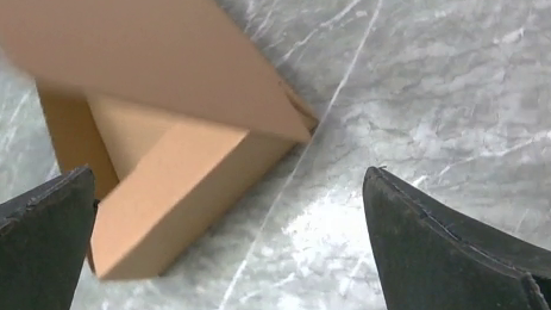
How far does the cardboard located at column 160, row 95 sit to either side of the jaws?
Left: 3.6 centimeters.
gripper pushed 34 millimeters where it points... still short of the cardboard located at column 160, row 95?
Yes.
